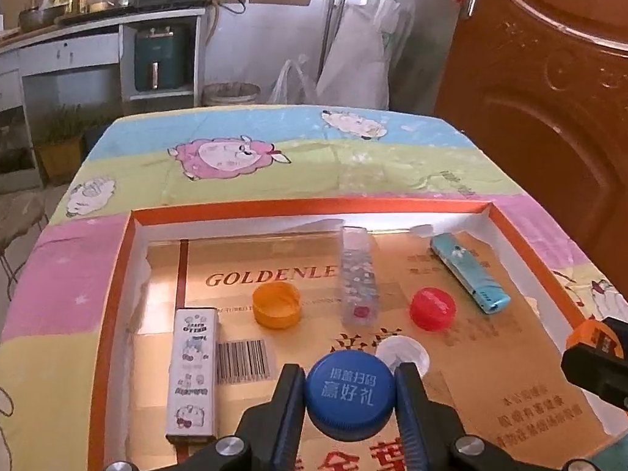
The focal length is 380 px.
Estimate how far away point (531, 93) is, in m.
0.663
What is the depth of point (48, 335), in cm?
17.7
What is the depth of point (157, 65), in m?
1.230
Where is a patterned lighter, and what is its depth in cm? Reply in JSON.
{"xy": [482, 287], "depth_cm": 25.9}
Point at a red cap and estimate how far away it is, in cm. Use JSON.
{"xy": [431, 309], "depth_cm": 23.3}
